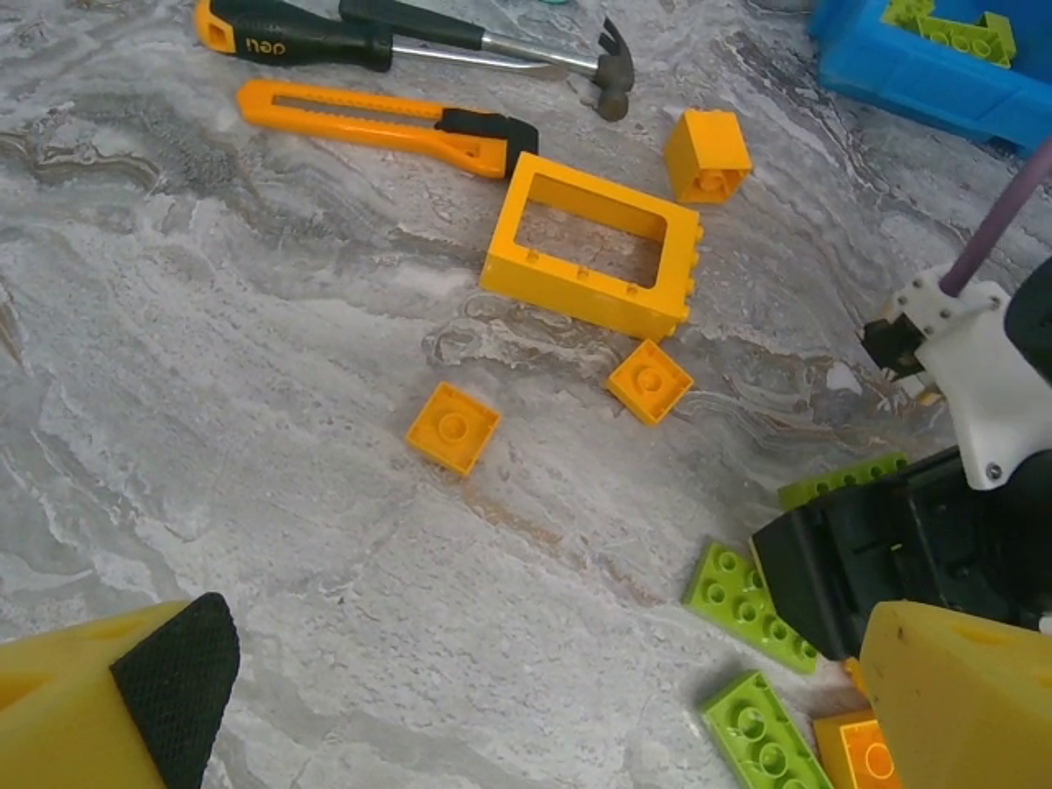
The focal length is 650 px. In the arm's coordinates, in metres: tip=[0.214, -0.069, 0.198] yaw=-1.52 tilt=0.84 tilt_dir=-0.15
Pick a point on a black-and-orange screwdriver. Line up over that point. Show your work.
Black-and-orange screwdriver: at (265, 32)
Where the gripper would land: (446, 643)
Gap right in the picture ~ -0.108 m
Gap up in the picture ~ 0.288 m
Picture right, in the arm's axes = (cos(yaw), sin(yaw)) = (cos(-1.52), sin(-1.52)) = (0.051, -0.999)
Picture up, in the arm's axes = (-sin(yaw), cos(yaw)) = (0.999, 0.051)
Move = gap right * picture right + gap up * picture up = -0.108 * (0.051, -0.999) + 0.288 * (0.999, 0.051) = (0.282, 0.123) m
Goal = tip + move = (0.214, -0.069) + (0.282, 0.123) = (0.496, 0.054) m
Distance to move = sqrt(0.282**2 + 0.123**2) = 0.308 m
Lined up to begin with (within 0.02 m)? 0.308 >= 0.02, so no
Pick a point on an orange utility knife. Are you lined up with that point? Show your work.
Orange utility knife: at (484, 143)
Where the gripper would land: (446, 643)
Gap right in the picture ~ 0.006 m
Gap up in the picture ~ 0.245 m
Picture right, in the arm's axes = (cos(yaw), sin(yaw)) = (cos(-1.52), sin(-1.52)) = (0.051, -0.999)
Picture up, in the arm's axes = (-sin(yaw), cos(yaw)) = (0.999, 0.051)
Move = gap right * picture right + gap up * picture up = 0.006 * (0.051, -0.999) + 0.245 * (0.999, 0.051) = (0.245, 0.007) m
Goal = tip + move = (0.214, -0.069) + (0.245, 0.007) = (0.459, -0.062) m
Distance to move = sqrt(0.245**2 + 0.007**2) = 0.245 m
Lined up (within 0.02 m)? 0.245 >= 0.02, so no
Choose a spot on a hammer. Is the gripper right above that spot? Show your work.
Hammer: at (612, 69)
Where the gripper would land: (446, 643)
Gap right in the picture ~ 0.080 m
Gap up in the picture ~ 0.310 m
Picture right, in the arm's axes = (cos(yaw), sin(yaw)) = (cos(-1.52), sin(-1.52)) = (0.051, -0.999)
Picture up, in the arm's axes = (-sin(yaw), cos(yaw)) = (0.999, 0.051)
Move = gap right * picture right + gap up * picture up = 0.080 * (0.051, -0.999) + 0.310 * (0.999, 0.051) = (0.314, -0.064) m
Goal = tip + move = (0.214, -0.069) + (0.314, -0.064) = (0.528, -0.133) m
Distance to move = sqrt(0.314**2 + (-0.064)**2) = 0.320 m
Lined up (within 0.02 m)? 0.320 >= 0.02, so no
